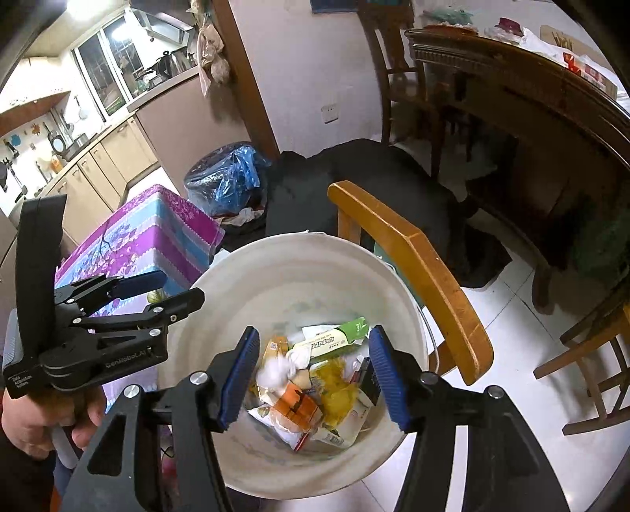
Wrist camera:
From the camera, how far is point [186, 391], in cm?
roughly 6.7 centimetres

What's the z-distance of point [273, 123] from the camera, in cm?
roughly 97.3 centimetres

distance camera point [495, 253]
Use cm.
roughly 72.9 centimetres

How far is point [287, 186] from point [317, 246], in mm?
roughly 750 millimetres

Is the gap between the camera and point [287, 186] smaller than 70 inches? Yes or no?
yes

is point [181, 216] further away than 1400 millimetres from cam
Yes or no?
no

